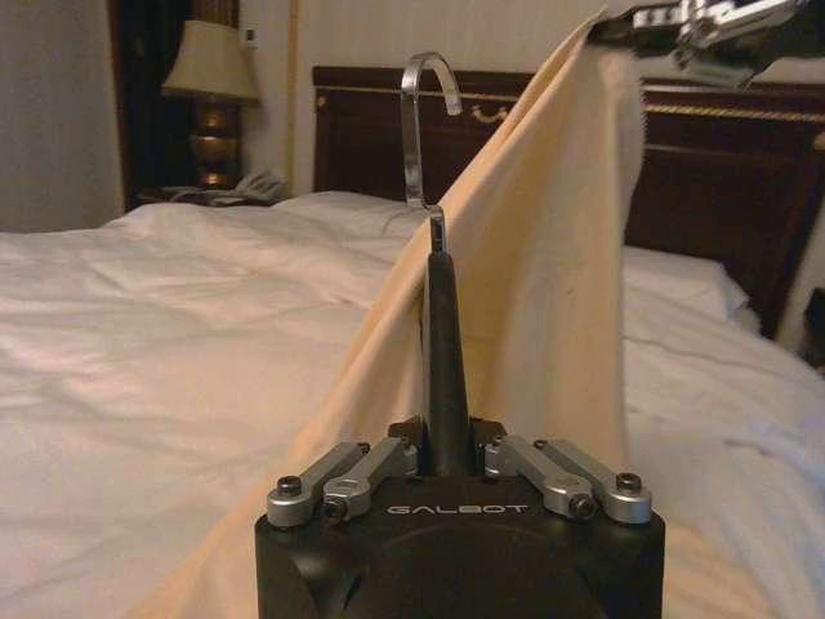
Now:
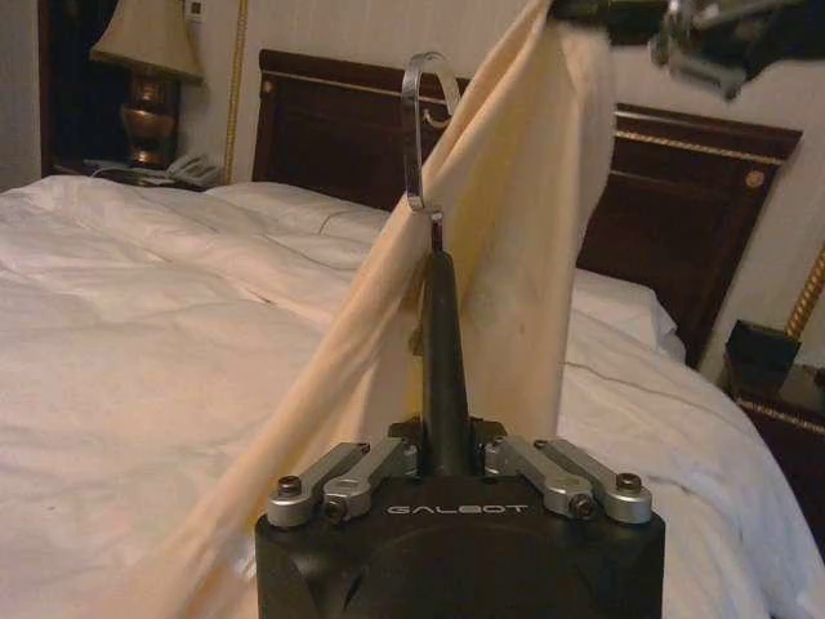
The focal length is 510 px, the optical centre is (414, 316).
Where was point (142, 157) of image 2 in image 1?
[212, 180]
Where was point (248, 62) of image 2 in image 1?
[301, 80]
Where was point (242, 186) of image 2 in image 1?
[306, 197]
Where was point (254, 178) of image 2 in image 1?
[315, 189]
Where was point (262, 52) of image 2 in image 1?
[314, 69]
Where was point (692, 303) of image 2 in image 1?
[764, 275]
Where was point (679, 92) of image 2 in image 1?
hidden
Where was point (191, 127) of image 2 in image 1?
[252, 146]
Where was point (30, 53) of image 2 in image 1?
[108, 96]
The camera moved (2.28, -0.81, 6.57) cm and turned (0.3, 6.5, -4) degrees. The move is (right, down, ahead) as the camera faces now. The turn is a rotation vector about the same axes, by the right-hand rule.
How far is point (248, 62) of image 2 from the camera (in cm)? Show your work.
In image 1: (301, 80)
Lens distortion: small
With the camera's turn undone = (301, 80) rotated by (-0.3, -6.5, 4) degrees = (256, 67)
Parallax in x = 256 − 248 = 8 px, too small to triangulate
Depth by eye ≈ 227.3 cm
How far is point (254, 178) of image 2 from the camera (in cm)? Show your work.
In image 1: (315, 189)
Lens distortion: small
With the camera's turn undone = (315, 189) rotated by (-0.3, -6.5, 4) degrees = (263, 179)
Parallax in x = 263 − 254 = 9 px, too small to triangulate
Depth by eye ≈ 229.1 cm
